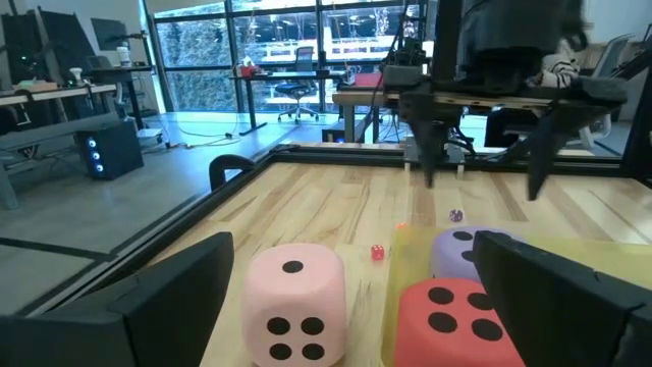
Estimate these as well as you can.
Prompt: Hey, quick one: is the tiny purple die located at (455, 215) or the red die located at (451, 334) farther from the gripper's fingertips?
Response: tiny purple die

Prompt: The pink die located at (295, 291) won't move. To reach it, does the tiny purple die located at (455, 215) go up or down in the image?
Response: down

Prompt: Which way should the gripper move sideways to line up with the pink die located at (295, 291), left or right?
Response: left

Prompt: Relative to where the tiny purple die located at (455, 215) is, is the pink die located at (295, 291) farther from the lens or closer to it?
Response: closer

